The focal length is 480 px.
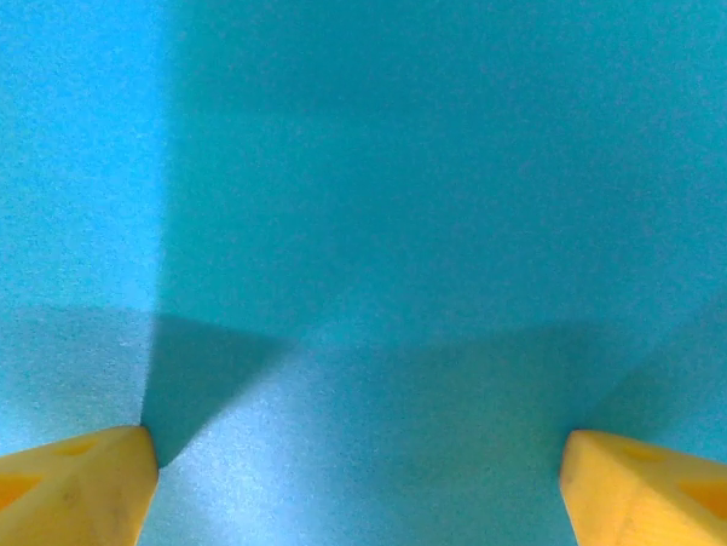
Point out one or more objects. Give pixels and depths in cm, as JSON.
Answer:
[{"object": "turquoise sheet", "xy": [374, 201], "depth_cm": 7.3}]

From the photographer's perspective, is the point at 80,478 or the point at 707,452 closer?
the point at 80,478

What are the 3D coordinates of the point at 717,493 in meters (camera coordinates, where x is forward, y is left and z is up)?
(0.071, -0.053, -0.033)

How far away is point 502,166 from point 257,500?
78mm

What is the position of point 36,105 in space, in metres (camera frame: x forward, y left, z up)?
(0.067, 0.047, 0.024)

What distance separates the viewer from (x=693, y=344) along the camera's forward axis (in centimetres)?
8.3

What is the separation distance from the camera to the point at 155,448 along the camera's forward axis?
3.55 inches

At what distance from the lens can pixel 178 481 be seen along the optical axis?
9.3 centimetres

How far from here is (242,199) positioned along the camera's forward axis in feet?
0.24

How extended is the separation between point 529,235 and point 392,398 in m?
0.04

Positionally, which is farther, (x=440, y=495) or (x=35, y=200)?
(x=440, y=495)

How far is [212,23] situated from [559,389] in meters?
0.08

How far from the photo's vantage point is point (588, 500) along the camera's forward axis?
8.5 centimetres

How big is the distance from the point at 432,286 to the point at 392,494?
0.149 feet

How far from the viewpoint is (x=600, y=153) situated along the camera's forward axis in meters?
0.07

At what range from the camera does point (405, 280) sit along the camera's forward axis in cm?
7.8

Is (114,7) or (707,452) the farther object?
(707,452)

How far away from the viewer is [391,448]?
0.09 metres
